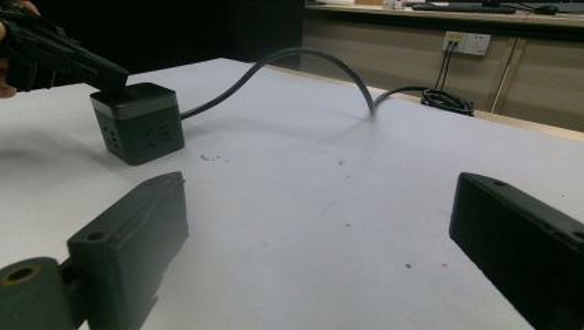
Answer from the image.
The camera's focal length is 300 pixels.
would the cube be more than 11 cm across

no

What depth does the camera see the cube at?

Its depth is about 25.9 cm.

Report the depth value at the wall outlet.

Close to 122.1 cm.

